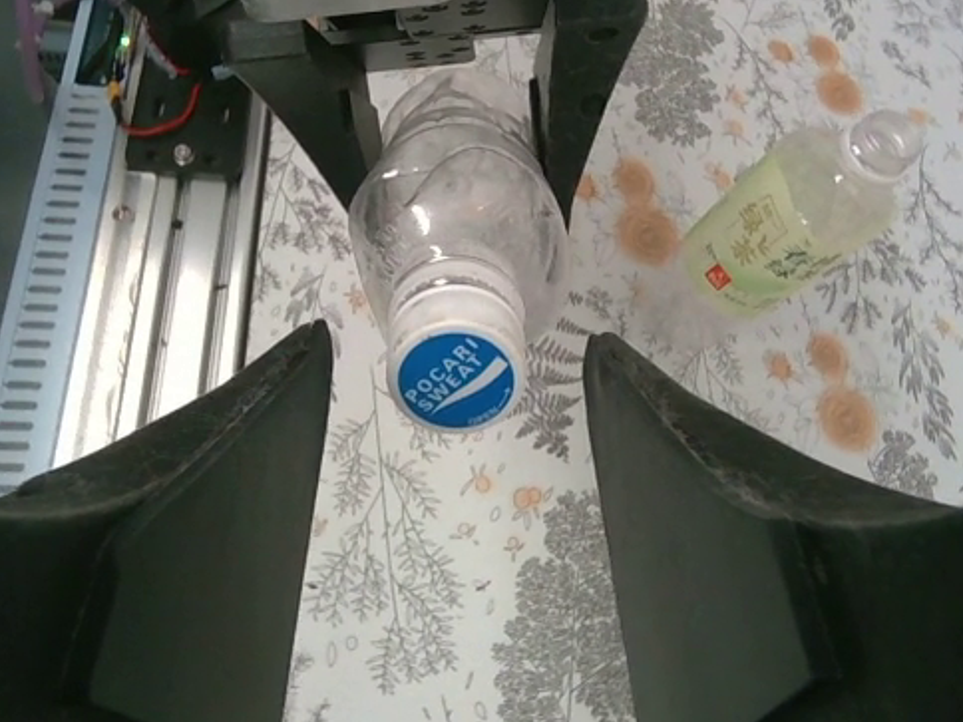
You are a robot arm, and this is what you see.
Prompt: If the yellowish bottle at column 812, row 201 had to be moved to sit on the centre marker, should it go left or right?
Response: left

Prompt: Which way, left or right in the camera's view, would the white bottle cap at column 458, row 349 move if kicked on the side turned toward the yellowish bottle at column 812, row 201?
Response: left

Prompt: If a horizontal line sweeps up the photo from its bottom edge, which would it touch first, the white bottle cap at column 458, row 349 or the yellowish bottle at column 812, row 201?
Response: the white bottle cap

